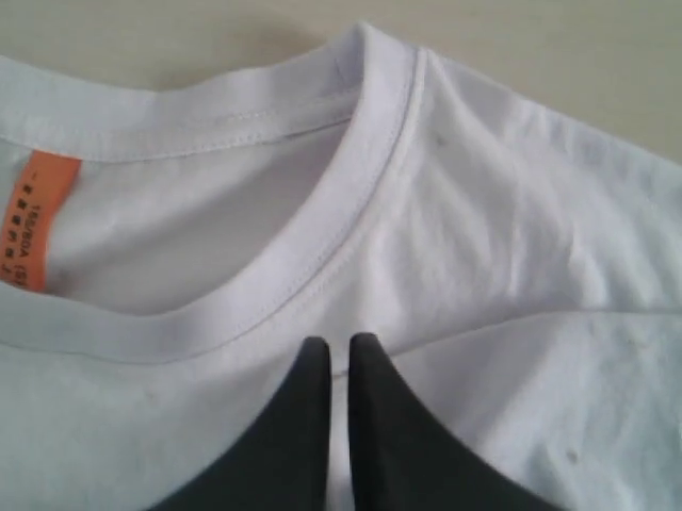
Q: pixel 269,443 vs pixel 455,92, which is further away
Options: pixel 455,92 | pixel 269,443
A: pixel 455,92
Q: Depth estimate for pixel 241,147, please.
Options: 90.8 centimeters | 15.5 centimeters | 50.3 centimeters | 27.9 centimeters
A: 15.5 centimeters
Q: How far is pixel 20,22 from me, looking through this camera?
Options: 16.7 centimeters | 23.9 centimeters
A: 16.7 centimeters
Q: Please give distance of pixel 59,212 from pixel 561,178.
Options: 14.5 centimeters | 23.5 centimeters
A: 14.5 centimeters
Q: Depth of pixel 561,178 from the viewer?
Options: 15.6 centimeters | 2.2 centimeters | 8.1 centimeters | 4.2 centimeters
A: 15.6 centimeters
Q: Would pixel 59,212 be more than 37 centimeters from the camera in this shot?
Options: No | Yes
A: No
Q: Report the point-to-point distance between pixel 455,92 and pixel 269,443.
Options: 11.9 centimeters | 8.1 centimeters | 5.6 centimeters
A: 11.9 centimeters
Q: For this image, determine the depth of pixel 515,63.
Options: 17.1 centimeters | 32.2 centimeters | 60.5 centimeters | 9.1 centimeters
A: 17.1 centimeters
